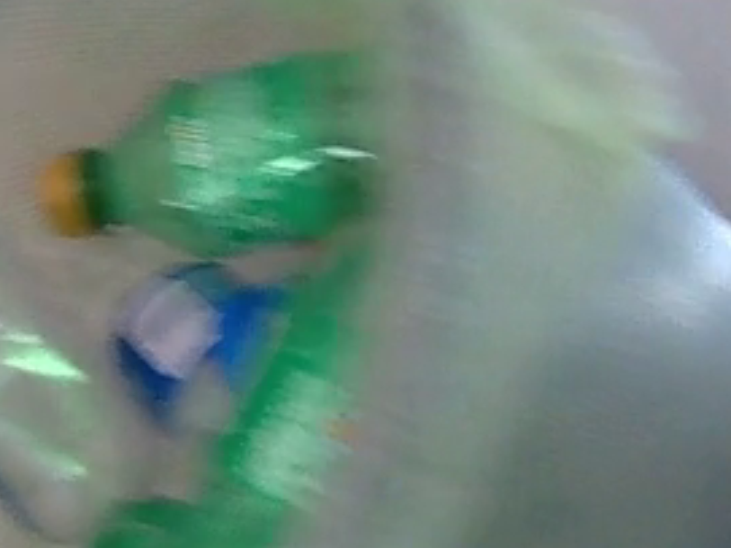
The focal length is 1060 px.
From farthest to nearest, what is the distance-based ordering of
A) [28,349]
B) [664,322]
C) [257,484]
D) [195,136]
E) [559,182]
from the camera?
[28,349] > [195,136] > [664,322] > [257,484] > [559,182]

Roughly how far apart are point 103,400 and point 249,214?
0.085 meters

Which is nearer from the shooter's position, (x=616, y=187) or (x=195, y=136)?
(x=616, y=187)

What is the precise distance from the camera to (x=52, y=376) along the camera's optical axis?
0.355 metres

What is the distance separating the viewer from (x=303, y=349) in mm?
228

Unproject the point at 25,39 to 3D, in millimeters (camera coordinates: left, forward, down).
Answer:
(111, 339, -77)

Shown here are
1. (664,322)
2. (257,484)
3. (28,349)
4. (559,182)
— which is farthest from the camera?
(28,349)

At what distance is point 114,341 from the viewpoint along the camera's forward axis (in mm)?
347

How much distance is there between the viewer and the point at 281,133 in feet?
1.062

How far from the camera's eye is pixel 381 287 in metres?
0.158

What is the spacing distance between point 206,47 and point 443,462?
9.50 inches

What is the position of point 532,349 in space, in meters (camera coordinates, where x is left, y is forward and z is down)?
(-0.027, 0.182, 0.013)

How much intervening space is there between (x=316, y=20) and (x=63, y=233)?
115 mm

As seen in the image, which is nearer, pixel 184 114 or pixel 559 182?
pixel 559 182

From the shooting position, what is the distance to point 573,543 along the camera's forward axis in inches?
9.08

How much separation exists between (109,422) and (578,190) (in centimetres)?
20.5

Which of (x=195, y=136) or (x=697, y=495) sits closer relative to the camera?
(x=697, y=495)

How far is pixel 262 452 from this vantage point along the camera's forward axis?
0.226 metres

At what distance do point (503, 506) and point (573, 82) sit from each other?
0.079 meters

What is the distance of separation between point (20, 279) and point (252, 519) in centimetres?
18.0

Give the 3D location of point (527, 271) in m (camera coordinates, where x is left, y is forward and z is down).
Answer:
(-0.026, 0.178, 0.000)

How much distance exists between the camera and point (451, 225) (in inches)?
6.17

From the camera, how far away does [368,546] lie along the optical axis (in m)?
0.157
